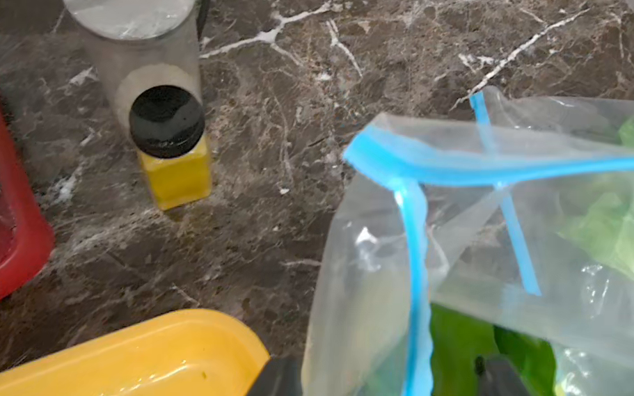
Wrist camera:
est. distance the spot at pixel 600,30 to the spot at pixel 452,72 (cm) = 24
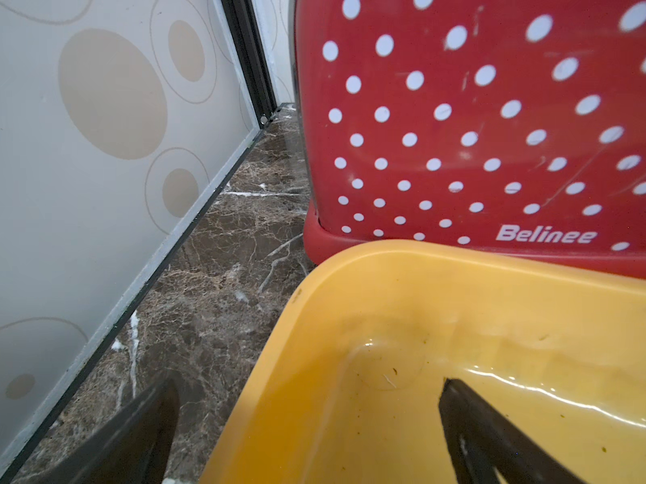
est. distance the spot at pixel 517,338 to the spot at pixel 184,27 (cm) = 42
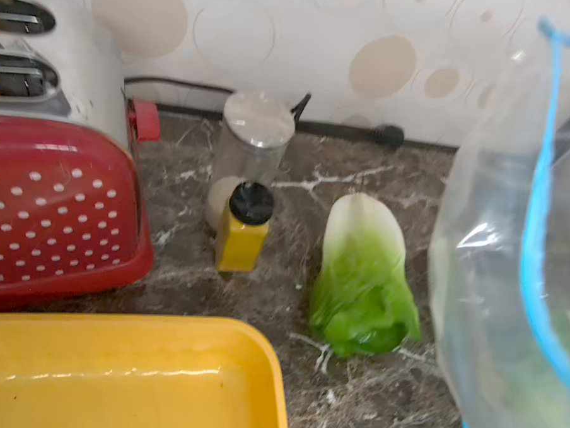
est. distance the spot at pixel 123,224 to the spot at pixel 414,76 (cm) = 49
